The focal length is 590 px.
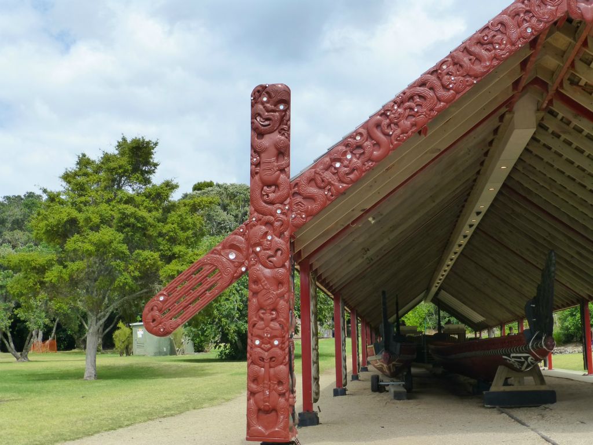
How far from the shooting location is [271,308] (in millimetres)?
4844

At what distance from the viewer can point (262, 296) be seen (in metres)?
4.86

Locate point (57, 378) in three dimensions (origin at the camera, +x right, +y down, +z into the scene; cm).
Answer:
(-768, 499, 1903)

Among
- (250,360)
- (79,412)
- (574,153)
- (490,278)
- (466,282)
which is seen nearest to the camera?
(250,360)

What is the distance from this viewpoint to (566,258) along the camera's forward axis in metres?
12.5

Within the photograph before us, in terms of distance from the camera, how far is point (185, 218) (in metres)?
19.1

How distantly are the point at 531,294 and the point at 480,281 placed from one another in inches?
134

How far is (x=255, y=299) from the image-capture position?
487 centimetres

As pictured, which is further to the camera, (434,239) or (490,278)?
(490,278)

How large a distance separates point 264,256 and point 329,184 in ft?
2.71

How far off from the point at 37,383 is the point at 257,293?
47.9 feet

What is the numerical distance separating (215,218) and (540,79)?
115 feet

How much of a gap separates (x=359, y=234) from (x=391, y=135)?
4.19 m

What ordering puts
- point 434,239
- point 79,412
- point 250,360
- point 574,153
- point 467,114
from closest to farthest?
point 250,360 → point 467,114 → point 574,153 → point 79,412 → point 434,239

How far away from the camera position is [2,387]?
15750 mm

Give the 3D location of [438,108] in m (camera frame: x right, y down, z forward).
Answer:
(1.21, -0.98, 5.06)

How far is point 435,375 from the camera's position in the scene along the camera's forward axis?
1927 centimetres

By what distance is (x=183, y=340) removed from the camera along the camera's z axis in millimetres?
36500

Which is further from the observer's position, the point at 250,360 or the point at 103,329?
the point at 103,329

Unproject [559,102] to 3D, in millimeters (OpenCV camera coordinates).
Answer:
(3219, -1473, 7270)

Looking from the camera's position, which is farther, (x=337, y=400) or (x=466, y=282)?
(x=466, y=282)

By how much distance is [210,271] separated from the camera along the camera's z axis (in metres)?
4.96

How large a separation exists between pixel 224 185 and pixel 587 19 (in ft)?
133
